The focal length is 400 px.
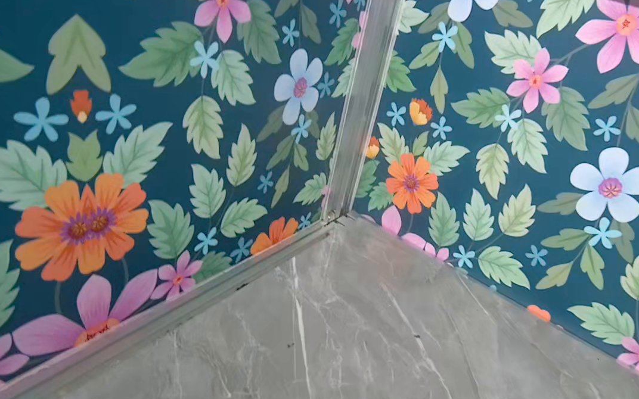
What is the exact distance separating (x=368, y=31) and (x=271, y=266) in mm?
330

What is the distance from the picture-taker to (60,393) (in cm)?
32.1

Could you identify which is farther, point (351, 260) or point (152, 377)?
point (351, 260)

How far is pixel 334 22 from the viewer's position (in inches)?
20.22

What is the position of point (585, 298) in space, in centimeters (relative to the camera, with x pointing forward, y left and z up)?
(49.0, -35.8, -12.5)

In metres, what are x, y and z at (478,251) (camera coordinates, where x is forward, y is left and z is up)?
(0.568, -0.239, -0.073)

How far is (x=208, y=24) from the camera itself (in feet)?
1.261

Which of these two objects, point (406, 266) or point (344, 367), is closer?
point (344, 367)

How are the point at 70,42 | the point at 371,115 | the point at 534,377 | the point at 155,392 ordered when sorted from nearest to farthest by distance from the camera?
1. the point at 70,42
2. the point at 155,392
3. the point at 534,377
4. the point at 371,115

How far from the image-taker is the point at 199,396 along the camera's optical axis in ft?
1.092

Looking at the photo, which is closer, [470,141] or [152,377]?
[152,377]

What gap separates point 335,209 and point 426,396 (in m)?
0.358

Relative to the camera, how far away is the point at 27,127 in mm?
314

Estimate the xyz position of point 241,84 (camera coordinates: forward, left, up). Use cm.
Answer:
(44.6, 8.0, 11.5)

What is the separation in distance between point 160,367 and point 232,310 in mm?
84

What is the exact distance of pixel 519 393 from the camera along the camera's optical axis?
0.383 meters

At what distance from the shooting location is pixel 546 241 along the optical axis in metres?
0.506

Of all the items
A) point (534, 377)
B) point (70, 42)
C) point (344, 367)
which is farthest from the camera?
point (534, 377)

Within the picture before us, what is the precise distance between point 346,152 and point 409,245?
172 millimetres

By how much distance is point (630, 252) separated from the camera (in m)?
0.449

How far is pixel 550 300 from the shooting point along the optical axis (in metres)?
0.517

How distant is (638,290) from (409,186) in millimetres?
334

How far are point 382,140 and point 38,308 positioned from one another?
1.486ft
